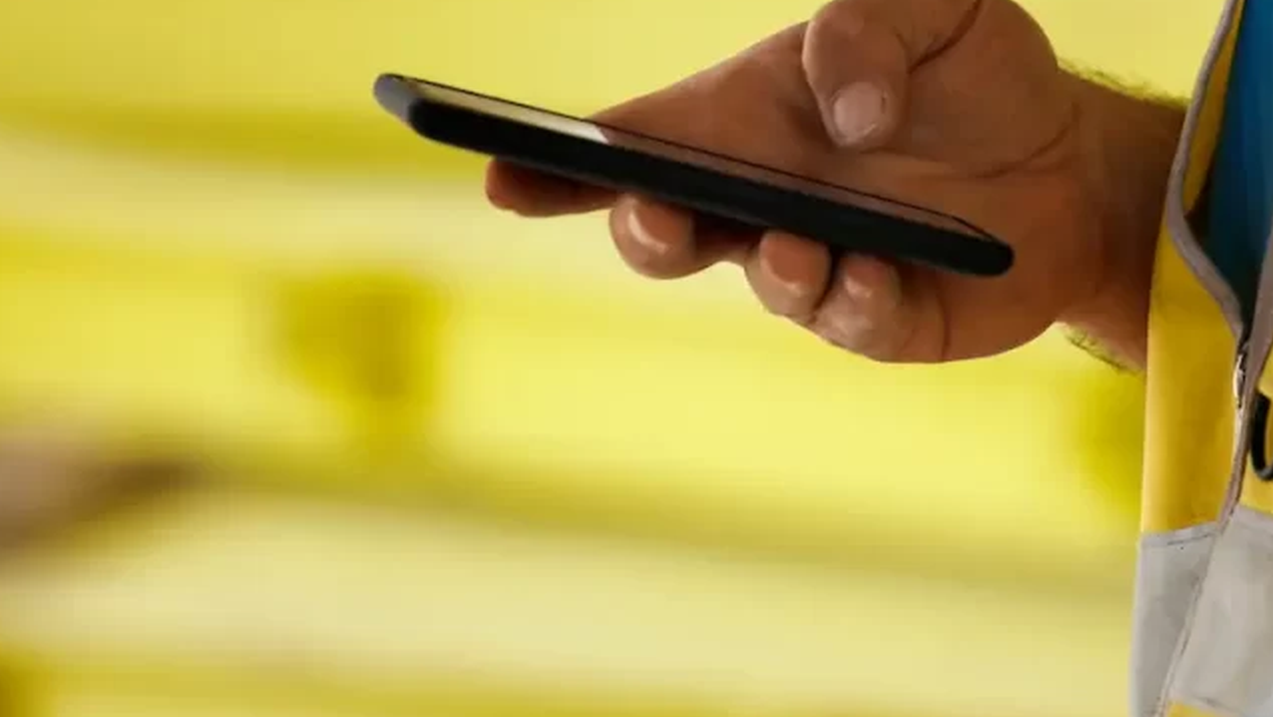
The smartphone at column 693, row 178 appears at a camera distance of 66.1 cm.
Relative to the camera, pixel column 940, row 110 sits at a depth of 75.8 cm.
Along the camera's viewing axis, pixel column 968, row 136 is 75.8 cm out.
